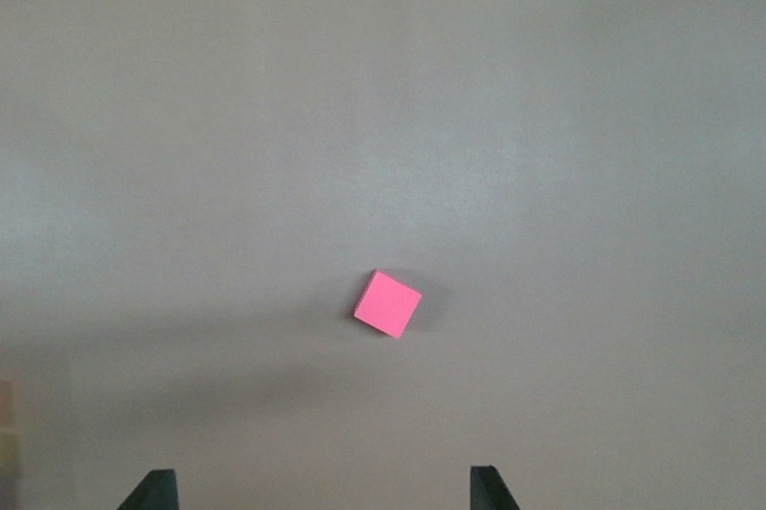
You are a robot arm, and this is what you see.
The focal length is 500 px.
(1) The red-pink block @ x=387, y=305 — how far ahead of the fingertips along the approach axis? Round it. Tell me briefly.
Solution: The approach-axis offset between the TCP and the red-pink block @ x=387, y=305 is 42 centimetres.
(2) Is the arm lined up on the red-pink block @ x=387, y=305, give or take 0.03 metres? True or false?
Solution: false
